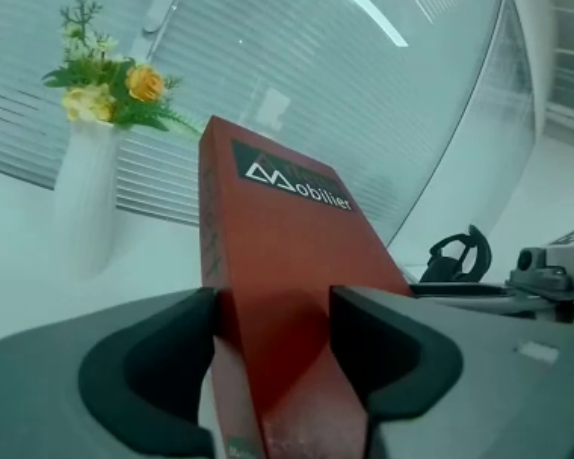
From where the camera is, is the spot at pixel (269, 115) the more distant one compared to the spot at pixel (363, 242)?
Yep
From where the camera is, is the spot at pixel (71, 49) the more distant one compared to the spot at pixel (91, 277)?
Nope
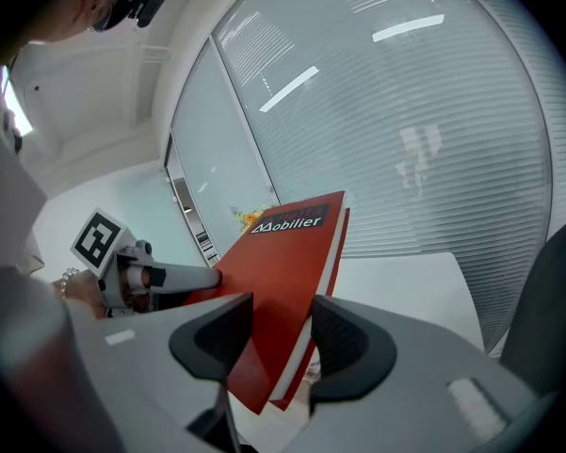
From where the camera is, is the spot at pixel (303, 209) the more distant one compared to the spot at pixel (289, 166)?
Nope
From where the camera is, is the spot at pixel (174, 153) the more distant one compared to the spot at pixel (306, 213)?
Yep
